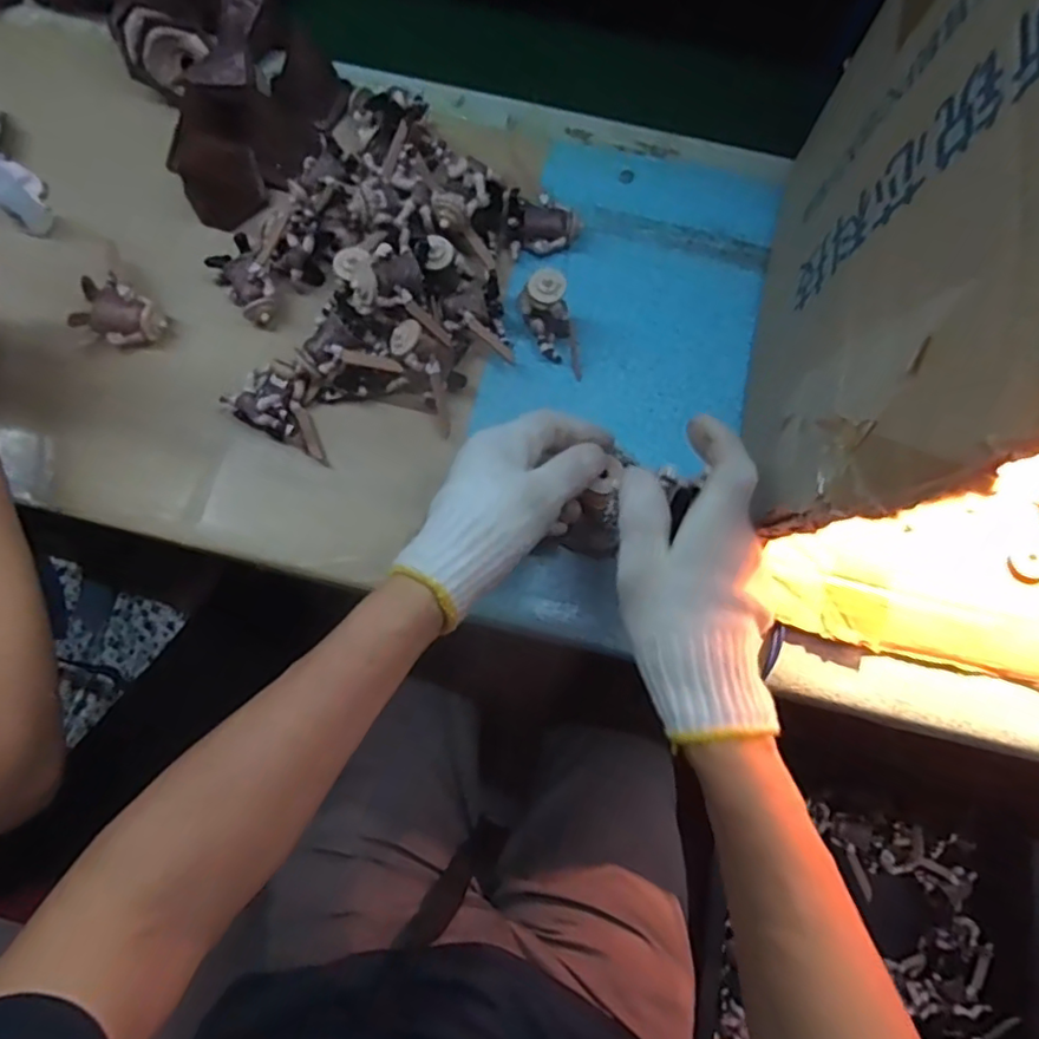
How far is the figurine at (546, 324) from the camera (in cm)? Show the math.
Endpoints: (557, 269), (576, 379)
True size ≈ 8.3 cm
Apparent size = √((576 - 557)² + (379 - 269)²) = 112 px
Focal length ≈ 690 px
Depth = focal length × true size / apparent size = 690 × 8.3 / 112 = 51.1 cm
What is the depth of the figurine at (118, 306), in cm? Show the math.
Endpoints: (80, 283), (170, 323)
True size ≈ 7.4 cm
Apparent size = √((170 - 80)² + (323 - 283)²) = 98 px
Depth = focal length × true size / apparent size = 690 × 7.4 / 98 = 52.1 cm
